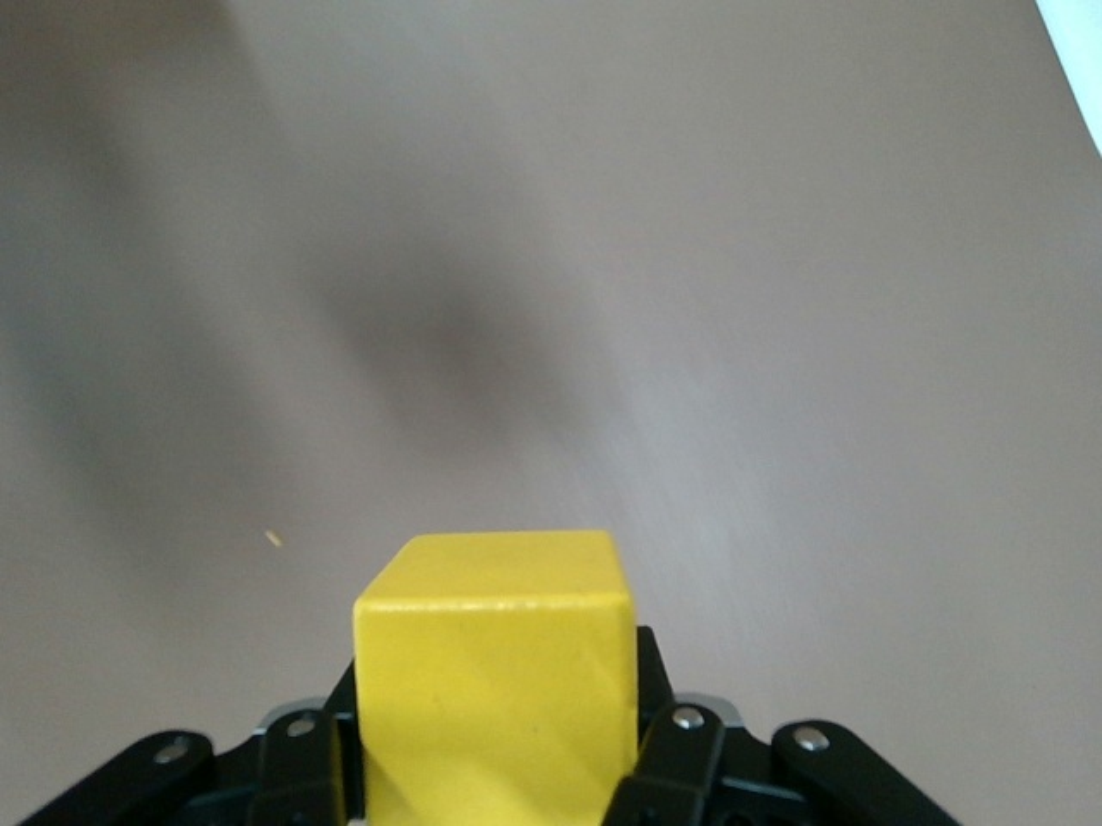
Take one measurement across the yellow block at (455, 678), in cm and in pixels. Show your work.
Real size ≈ 4.9 cm
Opposite edges: (357, 678), (636, 678)
Size in pixels = 636 − 357 = 279 px
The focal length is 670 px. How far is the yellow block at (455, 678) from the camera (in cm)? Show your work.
Depth = focal length × real size ÷ size in pixels = 670 × 4.9 ÷ 279 = 11.8 cm
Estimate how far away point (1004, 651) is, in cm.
35.8
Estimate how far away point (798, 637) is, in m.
0.36
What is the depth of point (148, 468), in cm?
35.9
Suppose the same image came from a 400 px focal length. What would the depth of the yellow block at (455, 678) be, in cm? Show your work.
Depth = focal length × real size ÷ size in pixels = 400 × 4.9 ÷ 279 = 7.0 cm
